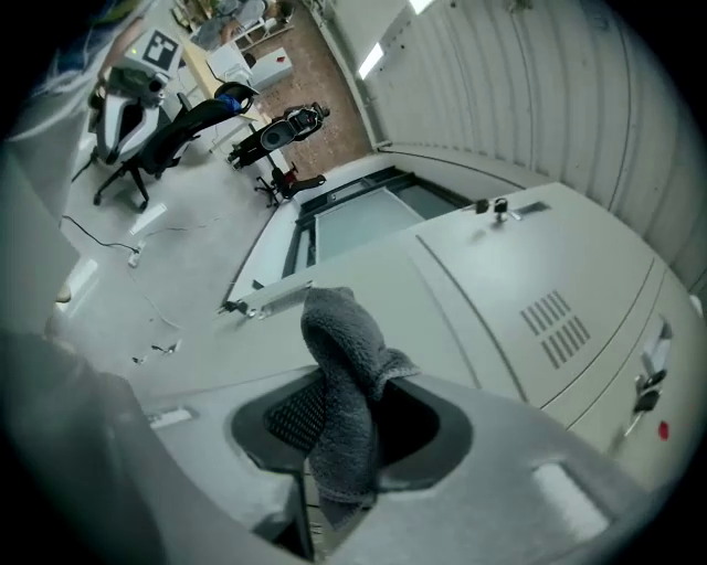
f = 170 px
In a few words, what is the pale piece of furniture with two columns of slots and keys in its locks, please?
A locking metal cabinet

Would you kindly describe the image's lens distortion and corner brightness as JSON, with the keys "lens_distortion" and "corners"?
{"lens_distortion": "strong fisheye", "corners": "dark"}

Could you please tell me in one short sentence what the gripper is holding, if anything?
The gripper is holding a bunched-up dark grey cloth.

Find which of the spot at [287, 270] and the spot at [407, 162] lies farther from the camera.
spot at [407, 162]

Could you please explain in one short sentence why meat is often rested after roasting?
Resting lets the juices settle back into the meat, so less is lost when it is carved.

